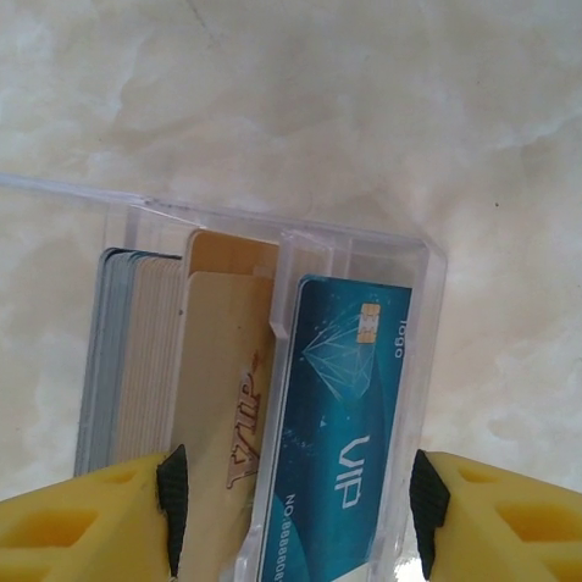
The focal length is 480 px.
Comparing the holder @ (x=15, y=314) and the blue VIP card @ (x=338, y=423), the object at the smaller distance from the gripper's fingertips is the blue VIP card.
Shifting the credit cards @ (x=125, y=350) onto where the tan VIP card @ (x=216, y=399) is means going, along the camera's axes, 17 millimeters to the right, 12 millimeters down and 9 millimeters forward.
